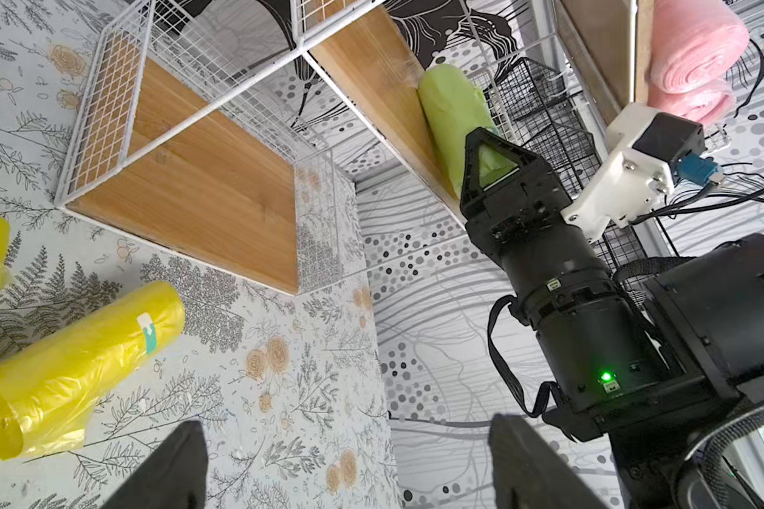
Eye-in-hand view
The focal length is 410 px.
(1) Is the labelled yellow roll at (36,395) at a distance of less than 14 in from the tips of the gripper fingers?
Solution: Yes.
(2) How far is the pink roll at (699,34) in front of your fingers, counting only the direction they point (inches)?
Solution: 8.0
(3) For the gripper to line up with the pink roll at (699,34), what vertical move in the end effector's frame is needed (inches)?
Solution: 2.4 up
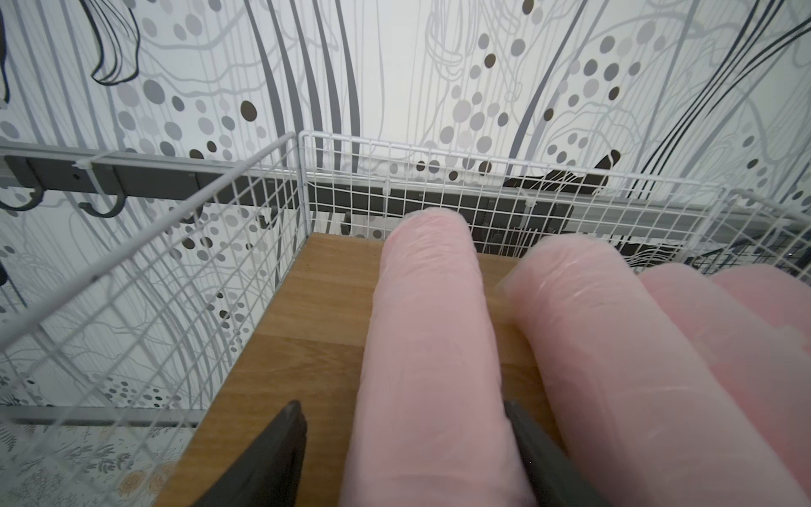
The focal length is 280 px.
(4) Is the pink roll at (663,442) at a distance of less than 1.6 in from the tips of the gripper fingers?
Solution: No.
